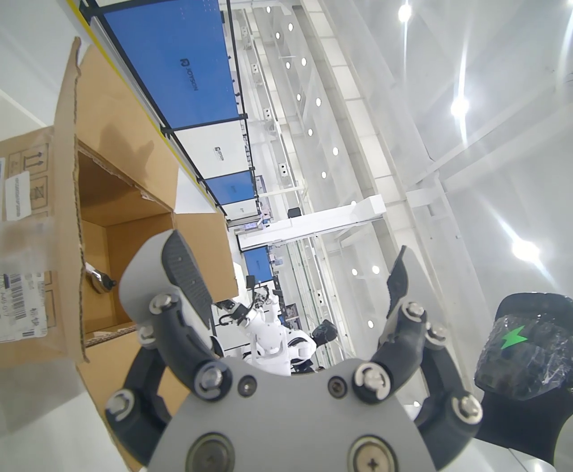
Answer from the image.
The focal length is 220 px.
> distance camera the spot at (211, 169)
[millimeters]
That's 3698 mm.
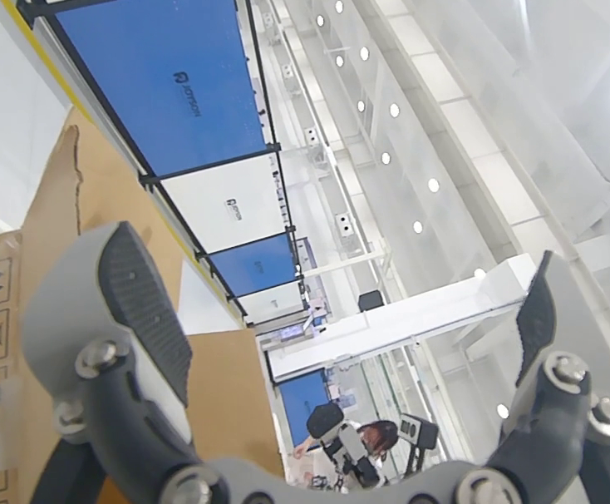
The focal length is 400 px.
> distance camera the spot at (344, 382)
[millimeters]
That's 7424 mm.
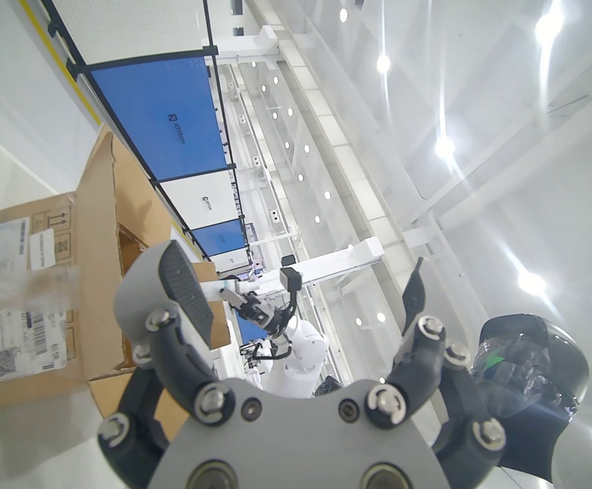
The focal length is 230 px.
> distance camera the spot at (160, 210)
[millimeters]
That's 523 mm.
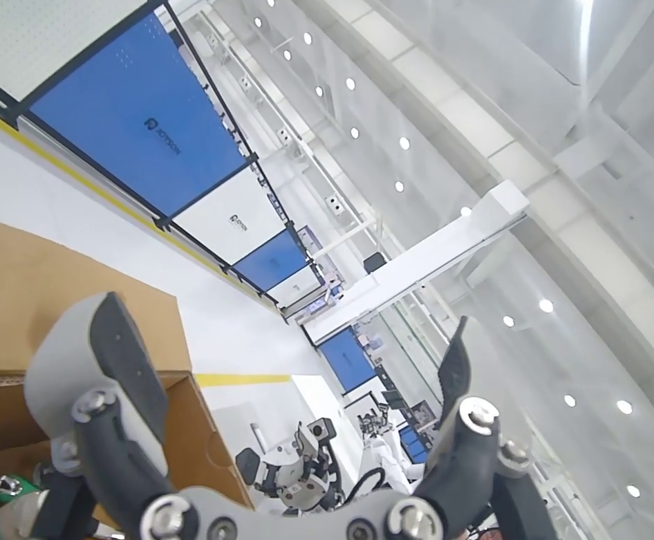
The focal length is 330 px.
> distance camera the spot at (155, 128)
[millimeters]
That's 2264 mm.
